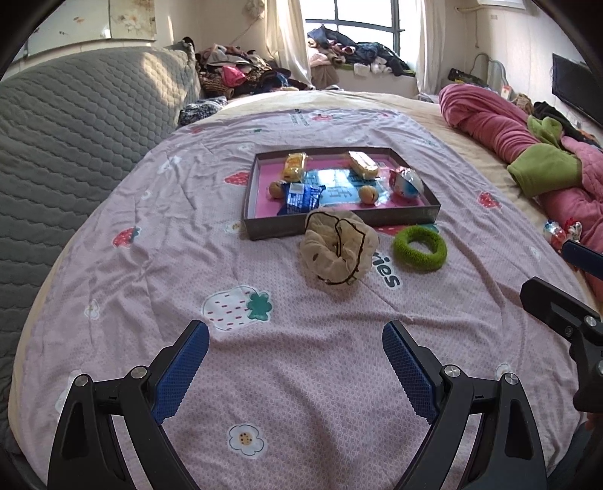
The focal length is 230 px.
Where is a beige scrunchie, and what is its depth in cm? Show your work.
Location: (338, 247)
Edge pixels: (302, 239), (372, 255)
Apparent size = sqrt((372 - 302)^2 + (255 - 239)^2) = 72 px
Physical size: about 8.2 cm
Depth = focal length * physical size / apparent size = 230 * 8.2 / 72 = 26.2 cm
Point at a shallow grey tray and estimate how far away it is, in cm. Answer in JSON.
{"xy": [260, 228], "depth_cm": 31.9}
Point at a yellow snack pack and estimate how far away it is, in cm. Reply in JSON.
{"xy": [363, 166], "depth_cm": 40.1}
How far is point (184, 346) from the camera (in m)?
0.088
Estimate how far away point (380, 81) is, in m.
2.099
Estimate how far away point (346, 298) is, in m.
0.244
